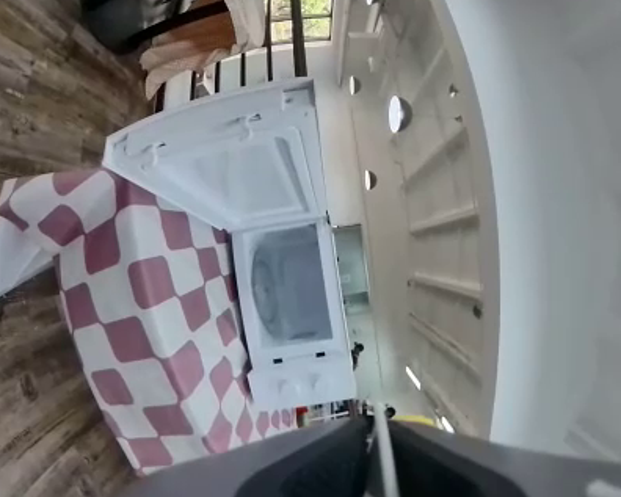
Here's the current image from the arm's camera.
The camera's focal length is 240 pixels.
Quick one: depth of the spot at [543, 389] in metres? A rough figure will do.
1.2 m

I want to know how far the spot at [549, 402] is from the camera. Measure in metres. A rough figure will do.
1.2 m

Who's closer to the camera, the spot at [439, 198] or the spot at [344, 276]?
the spot at [439, 198]

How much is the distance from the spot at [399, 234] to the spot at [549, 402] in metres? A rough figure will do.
4.6 m

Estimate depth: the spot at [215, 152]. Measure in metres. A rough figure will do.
0.3 m

